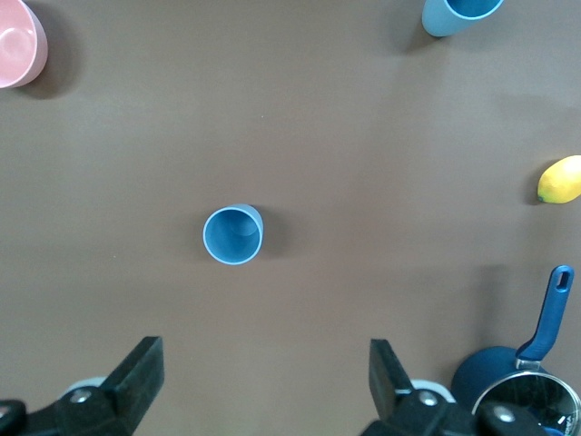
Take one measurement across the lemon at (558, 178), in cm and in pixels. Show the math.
Real size ≈ 6.4 cm
Edge pixels: (558, 161), (558, 203)
Size in the image = 203 − 161 = 42 px
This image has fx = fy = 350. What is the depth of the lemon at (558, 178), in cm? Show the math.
Depth = focal length × real size / size in the image = 350 × 6.4 / 42 = 53.3 cm
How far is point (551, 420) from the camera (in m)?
0.539
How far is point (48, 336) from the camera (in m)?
0.611
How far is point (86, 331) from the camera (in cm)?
60.8
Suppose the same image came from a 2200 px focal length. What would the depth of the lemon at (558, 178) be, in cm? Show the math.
Depth = focal length × real size / size in the image = 2200 × 6.4 / 42 = 335.2 cm
